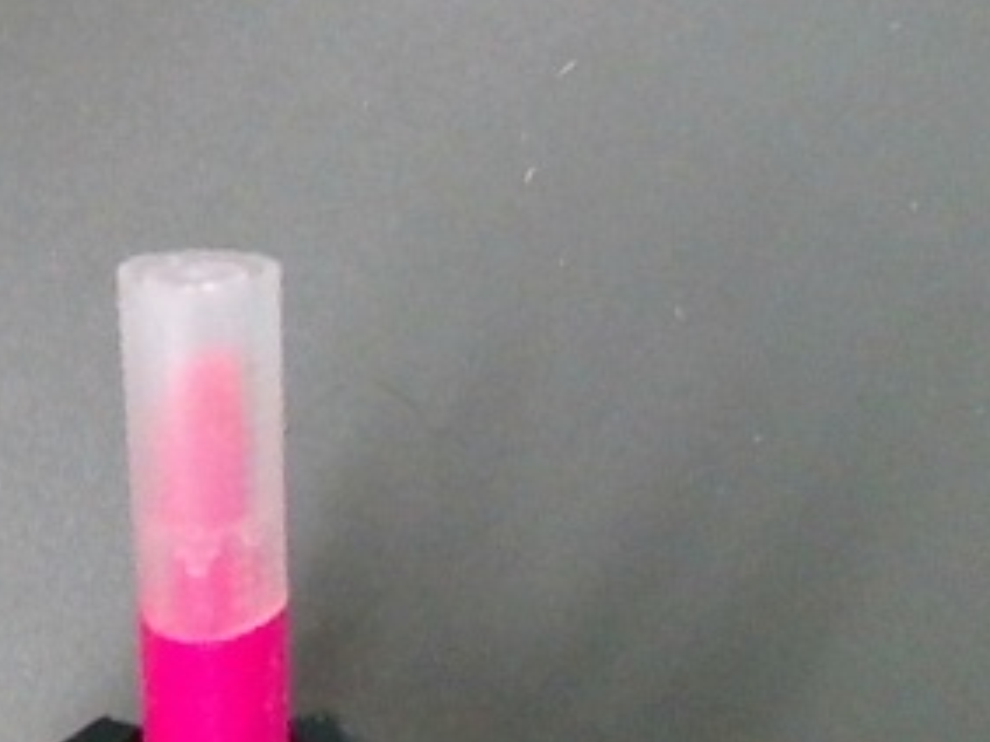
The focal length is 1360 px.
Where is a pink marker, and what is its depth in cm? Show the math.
Location: (201, 313)
Edge pixels: (144, 697), (288, 693)
Size in pixels = √((288 − 144)² + (697 − 693)²) = 144 px
Real size ≈ 1.4 cm
Distance from the camera = focal length × real size / size in pixels = 1360 × 1.4 / 144 = 13.2 cm
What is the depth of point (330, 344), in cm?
28.4
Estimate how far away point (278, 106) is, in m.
0.295
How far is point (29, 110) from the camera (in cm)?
28.8
